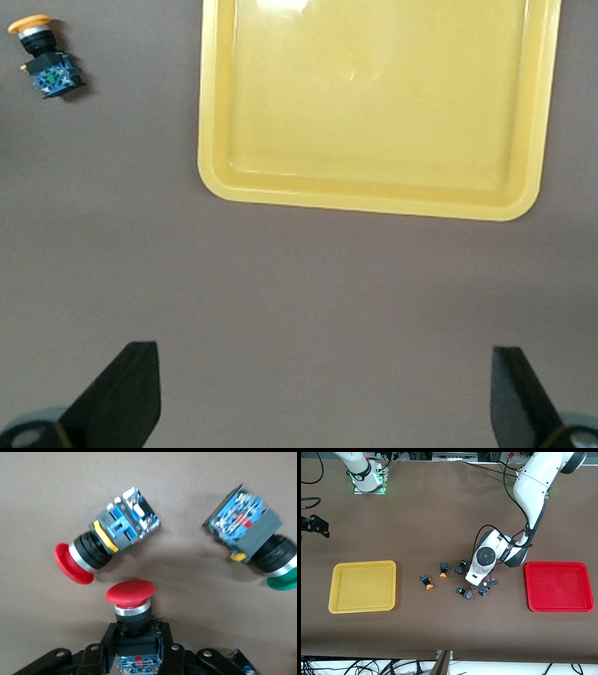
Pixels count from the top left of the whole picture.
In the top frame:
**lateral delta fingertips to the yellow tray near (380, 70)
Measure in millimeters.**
28 right

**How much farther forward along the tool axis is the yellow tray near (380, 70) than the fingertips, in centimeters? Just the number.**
41.4

